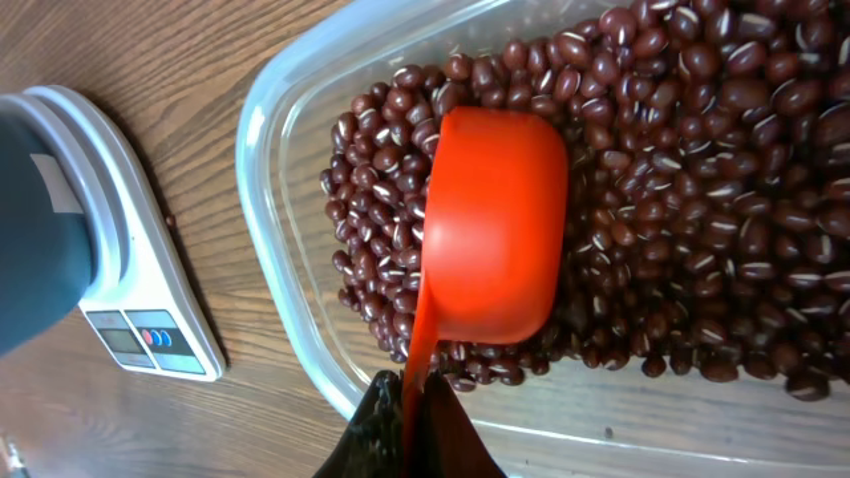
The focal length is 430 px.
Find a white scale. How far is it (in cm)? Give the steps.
Position in the image: (140, 307)
Endpoints: (46, 87), (170, 376)
Size in the image = sqrt((170 - 46)^2 + (376 - 87)^2) = 314 px
Physical size: about 21.4 cm
Distance from the camera = focal length * physical size / size in the image = 430 * 21.4 / 314 = 29.3 cm
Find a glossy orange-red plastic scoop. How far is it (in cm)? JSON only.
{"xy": [497, 190], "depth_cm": 9.3}
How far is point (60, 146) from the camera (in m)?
0.247
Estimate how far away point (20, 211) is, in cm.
22.1
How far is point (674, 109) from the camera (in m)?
0.098
